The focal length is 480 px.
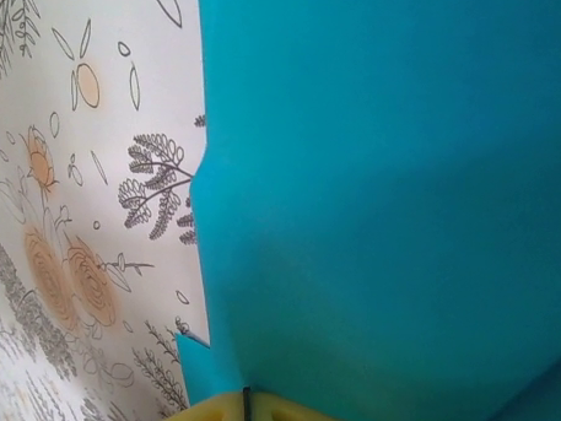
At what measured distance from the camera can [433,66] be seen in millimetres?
48

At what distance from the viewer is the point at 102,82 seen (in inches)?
3.70

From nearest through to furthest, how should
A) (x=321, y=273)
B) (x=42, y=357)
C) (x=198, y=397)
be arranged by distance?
(x=321, y=273) < (x=198, y=397) < (x=42, y=357)

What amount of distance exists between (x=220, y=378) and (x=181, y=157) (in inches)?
1.85

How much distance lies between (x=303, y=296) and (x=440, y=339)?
0.82 inches

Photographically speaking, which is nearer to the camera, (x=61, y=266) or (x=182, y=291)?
(x=182, y=291)

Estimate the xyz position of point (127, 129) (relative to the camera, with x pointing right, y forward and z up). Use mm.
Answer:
(-30, 93, 16)

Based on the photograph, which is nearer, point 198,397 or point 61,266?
point 198,397

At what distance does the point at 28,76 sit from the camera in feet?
0.39

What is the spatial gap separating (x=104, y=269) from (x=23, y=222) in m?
0.06

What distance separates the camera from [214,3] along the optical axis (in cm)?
6.5

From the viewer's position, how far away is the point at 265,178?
6.9cm

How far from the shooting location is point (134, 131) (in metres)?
0.09

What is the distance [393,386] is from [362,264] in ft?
0.06

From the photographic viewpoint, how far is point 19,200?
16.3 cm

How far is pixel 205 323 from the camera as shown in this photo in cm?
9.7

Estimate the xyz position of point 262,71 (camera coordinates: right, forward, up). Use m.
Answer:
(-0.003, 0.063, 0.018)

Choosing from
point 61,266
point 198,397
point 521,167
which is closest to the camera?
point 521,167

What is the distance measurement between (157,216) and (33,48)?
2.17 inches

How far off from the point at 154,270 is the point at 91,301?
0.05 m

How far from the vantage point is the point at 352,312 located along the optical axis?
0.07 m

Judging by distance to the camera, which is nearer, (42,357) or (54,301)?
(54,301)

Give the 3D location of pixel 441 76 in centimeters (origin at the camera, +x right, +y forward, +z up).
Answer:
(1.5, 4.8, 1.3)
